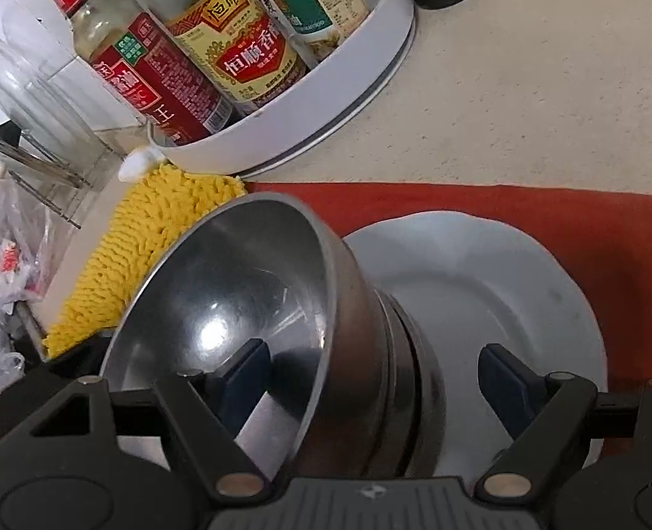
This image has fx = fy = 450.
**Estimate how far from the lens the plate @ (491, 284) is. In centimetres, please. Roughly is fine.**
Roughly 19 centimetres

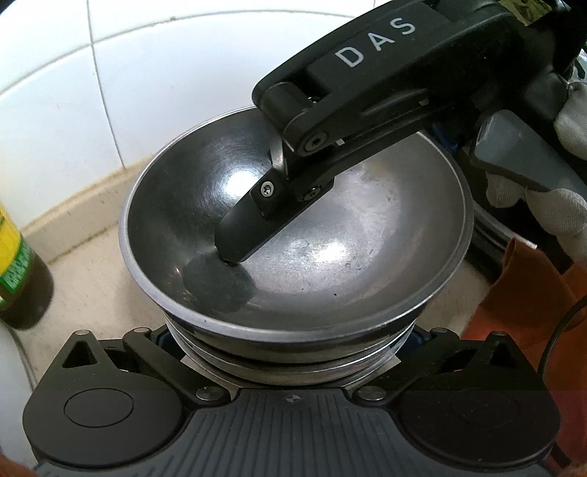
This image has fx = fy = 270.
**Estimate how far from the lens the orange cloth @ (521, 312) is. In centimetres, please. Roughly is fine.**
Roughly 15 centimetres

